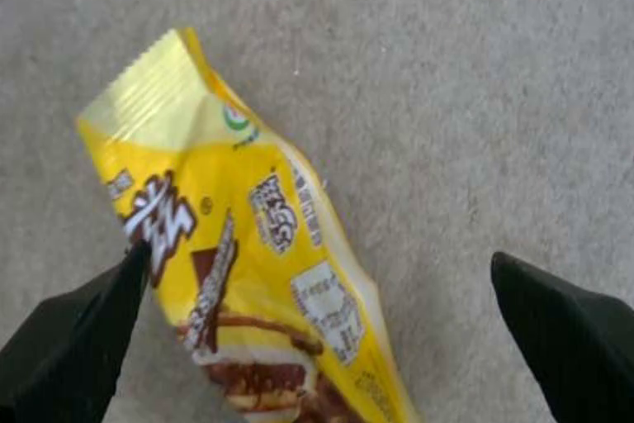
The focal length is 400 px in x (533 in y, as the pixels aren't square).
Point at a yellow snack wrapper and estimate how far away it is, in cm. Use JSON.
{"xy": [266, 306], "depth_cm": 14.2}
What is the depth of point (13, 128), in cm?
14.1
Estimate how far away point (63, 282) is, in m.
0.149
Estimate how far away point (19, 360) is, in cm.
7.9
